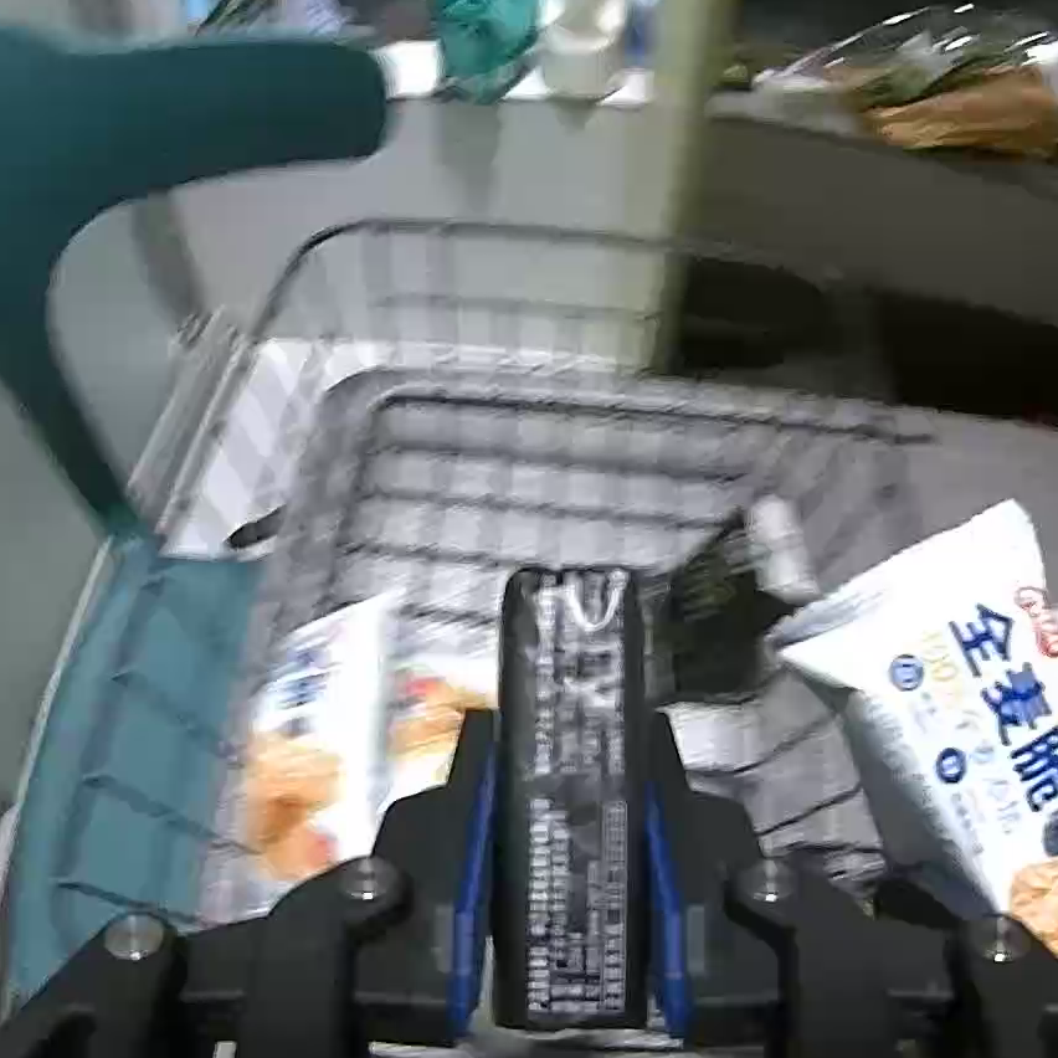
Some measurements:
### The shelf post at 689,22 is how far from the camera? [m] Use a full sentence.
In this image, the depth of the shelf post at 689,22 is roughly 0.34 metres.

### What's the as-the-crow-flies distance from the black snack bar at 571,806 to the shelf post at 689,22? [m] Use a full sentence.
Measured point to point, the black snack bar at 571,806 and the shelf post at 689,22 are 0.40 metres apart.

### Determine the physical width of the black snack bar at 571,806. [m] Use a full sentence.
A gripper closing on the black snack bar at 571,806 needs an opening of about 0.02 metres.

